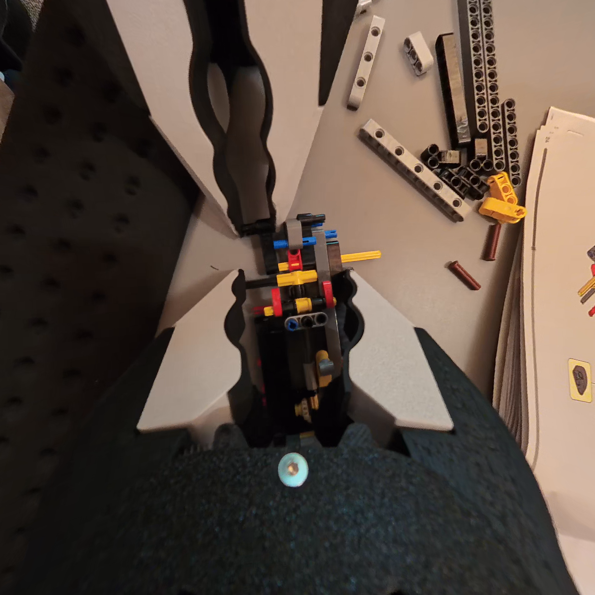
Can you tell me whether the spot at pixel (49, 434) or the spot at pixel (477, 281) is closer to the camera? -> spot at pixel (49, 434)
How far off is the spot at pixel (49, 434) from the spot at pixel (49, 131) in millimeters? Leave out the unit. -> 160
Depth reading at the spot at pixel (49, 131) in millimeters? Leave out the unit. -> 132
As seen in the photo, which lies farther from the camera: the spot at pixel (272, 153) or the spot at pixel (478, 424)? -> spot at pixel (272, 153)
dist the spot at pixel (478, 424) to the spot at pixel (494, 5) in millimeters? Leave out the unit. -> 260
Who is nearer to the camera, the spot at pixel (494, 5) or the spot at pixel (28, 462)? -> spot at pixel (28, 462)
